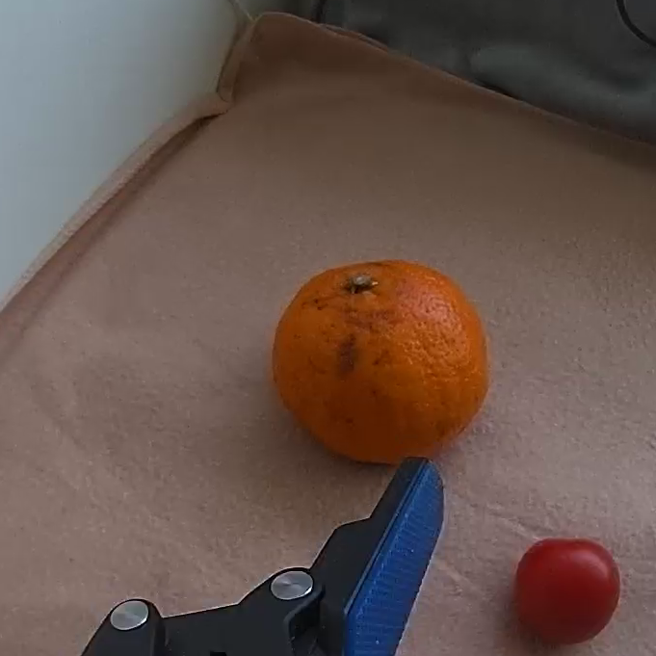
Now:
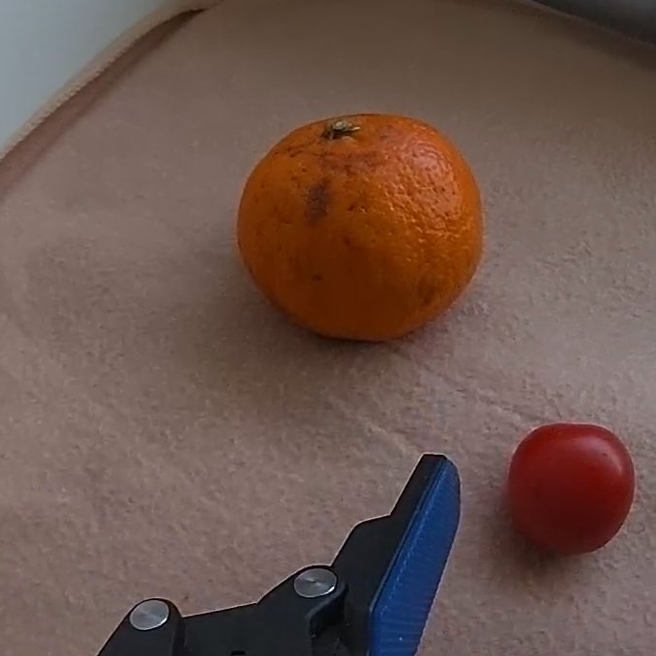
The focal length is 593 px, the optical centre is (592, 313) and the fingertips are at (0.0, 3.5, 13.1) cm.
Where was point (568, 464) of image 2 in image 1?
[564, 574]
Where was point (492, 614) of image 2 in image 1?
out of view
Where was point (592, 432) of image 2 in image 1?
[584, 546]
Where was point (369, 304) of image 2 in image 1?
[395, 443]
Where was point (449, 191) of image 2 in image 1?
[458, 341]
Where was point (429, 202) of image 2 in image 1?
[441, 354]
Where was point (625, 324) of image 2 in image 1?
[616, 435]
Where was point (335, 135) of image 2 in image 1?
[356, 289]
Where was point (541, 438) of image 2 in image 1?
[542, 551]
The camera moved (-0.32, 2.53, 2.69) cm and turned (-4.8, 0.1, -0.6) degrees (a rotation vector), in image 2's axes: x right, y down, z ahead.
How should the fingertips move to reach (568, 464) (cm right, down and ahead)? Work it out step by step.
Match in image 1: (564, 574)
Lens distortion: too large to triangulate
Depth ≈ 13.5 cm
Right of the camera = (x − centre x) × depth / focal length = (568 − 592) × 13.5 / 593 = -0.5 cm
Down from the camera = (y − centre y) × depth / focal length = (464 − 313) × 13.5 / 593 = 3.4 cm
From the fingertips = (right, down, depth) − fingertips = (-0.5, 3.4, 13.5) − (0.0, 3.5, 13.1) = (-0.5, -0.1, 0.4) cm
Between the fingers? yes
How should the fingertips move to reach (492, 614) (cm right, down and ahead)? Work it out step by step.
Match in image 1: out of view, so can't triangulate
Depth ≈ 12.6 cm
Right of the camera ≈ -2.4 cm
Down from the camera ≈ 7.1 cm
From the fingertips = (right, down, depth) − fingertips = (-2.4, 7.1, 12.6) − (0.0, 3.5, 13.1) = (-2.4, 3.6, -0.5) cm
Between the fingers? no
